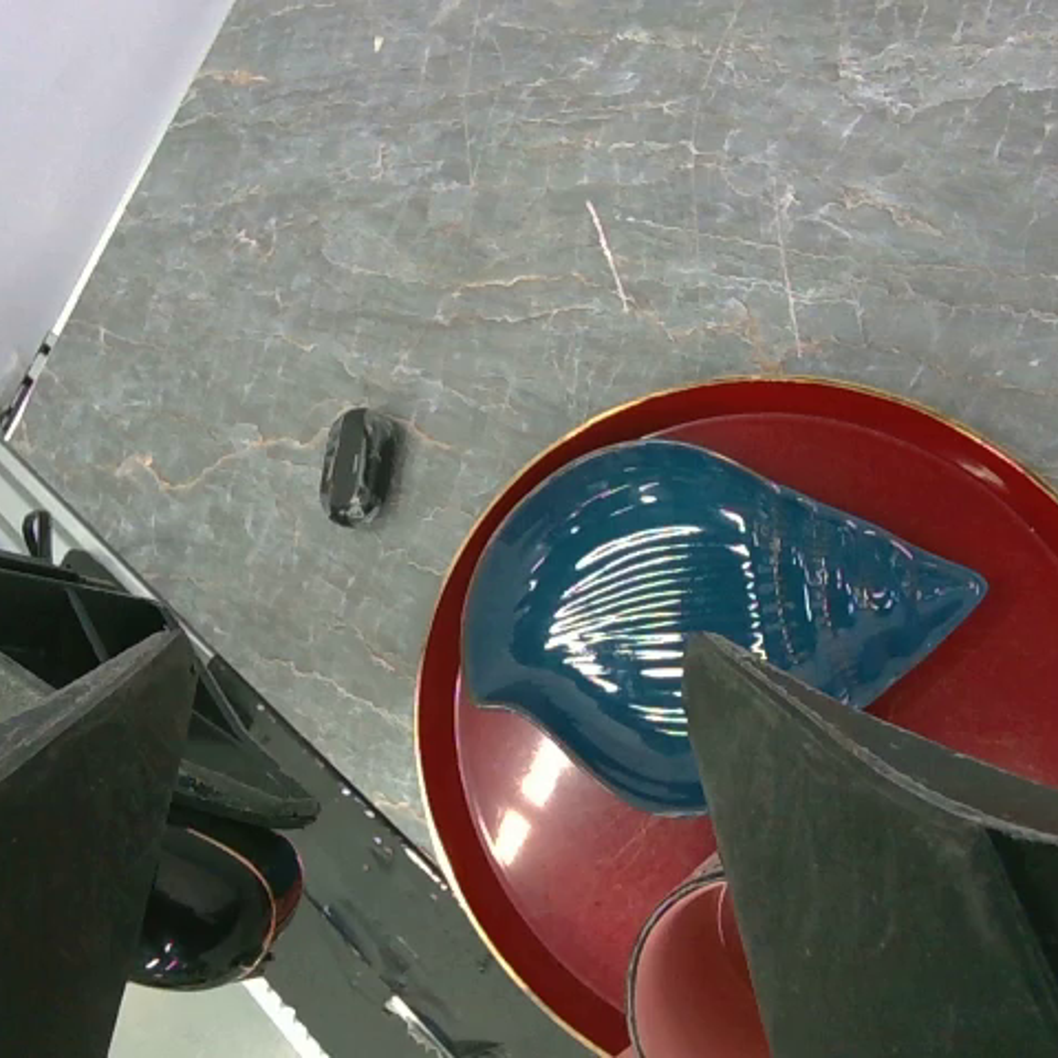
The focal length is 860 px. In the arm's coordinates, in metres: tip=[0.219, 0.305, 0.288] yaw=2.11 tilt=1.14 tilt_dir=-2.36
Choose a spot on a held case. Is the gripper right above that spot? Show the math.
Held case: pixel (206, 911)
Where the gripper would land: (731, 691)
Error right in the picture ~ -0.033 m
Error up in the picture ~ -0.041 m
Picture right, in the arm's axes = (cos(yaw), sin(yaw)) = (cos(2.11), sin(2.11)) = (-0.513, 0.858)
Picture up, in the arm's axes = (-sin(yaw), cos(yaw)) = (-0.858, -0.513)
Move = error right * picture right + error up * picture up = -0.033 * (-0.513, 0.858) + (-0.041) * (-0.858, -0.513) = (0.052, -0.007) m
New position = tip + move = (0.219, 0.305) + (0.052, -0.007) = (0.271, 0.298) m
Distance to move = sqrt(0.052**2 + (-0.007)**2) = 0.052 m
Lined up (within 0.02 m)? 0.052 >= 0.02, so no
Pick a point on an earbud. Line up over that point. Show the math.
Earbud: pixel (358, 466)
Where the gripper would land: (731, 691)
Error right in the picture ~ -0.184 m
Error up in the picture ~ 0.125 m
Picture right, in the arm's axes = (cos(yaw), sin(yaw)) = (cos(2.11), sin(2.11)) = (-0.513, 0.858)
Picture up, in the arm's axes = (-sin(yaw), cos(yaw)) = (-0.858, -0.513)
Move = error right * picture right + error up * picture up = -0.184 * (-0.513, 0.858) + 0.125 * (-0.858, -0.513) = (-0.013, -0.222) m
New position = tip + move = (0.219, 0.305) + (-0.013, -0.222) = (0.206, 0.083) m
Distance to move = sqrt((-0.013)**2 + (-0.222)**2) = 0.222 m
Already lined up (within 0.02 m)? 0.222 >= 0.02, so no
